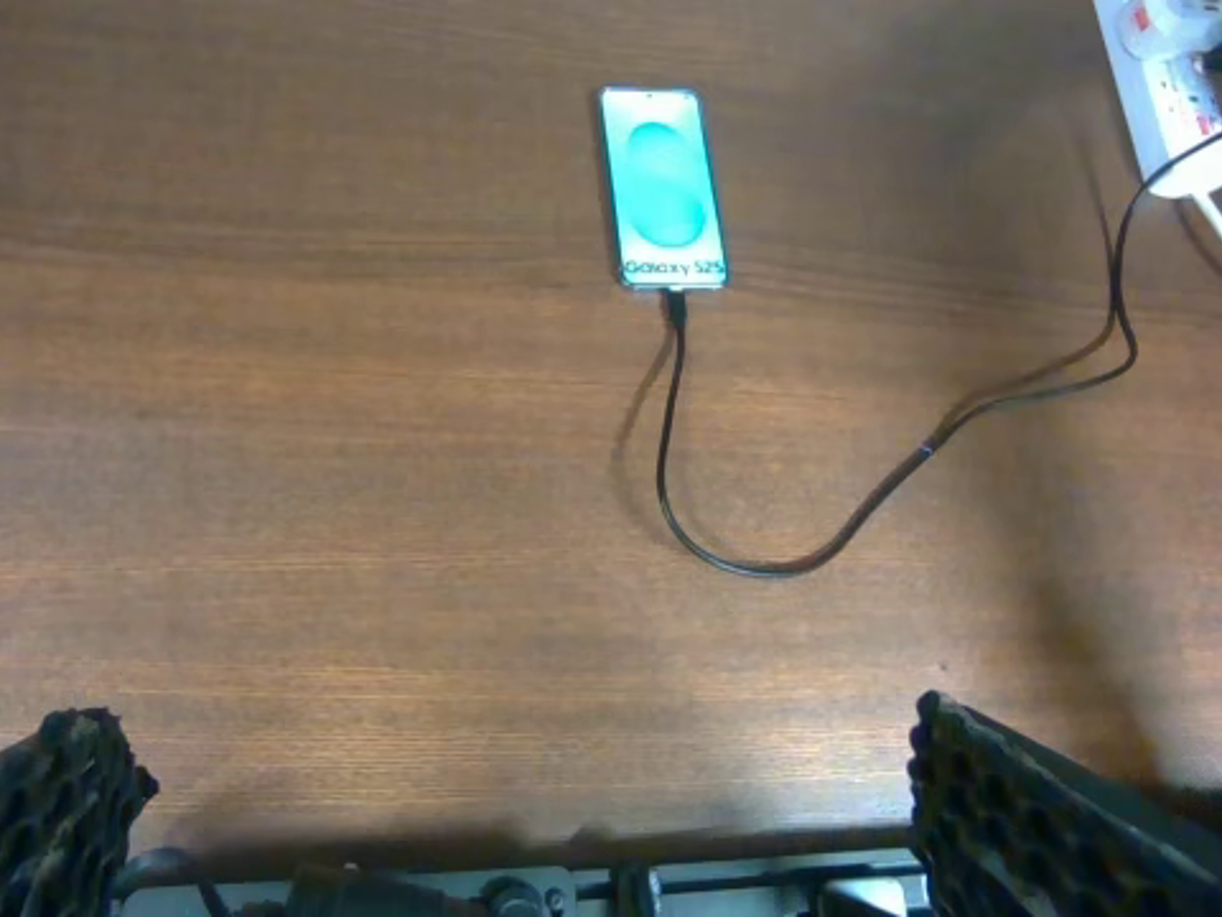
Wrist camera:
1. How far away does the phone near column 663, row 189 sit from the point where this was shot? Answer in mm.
533 mm or so.
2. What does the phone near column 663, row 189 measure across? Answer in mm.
Best guess: 68 mm.
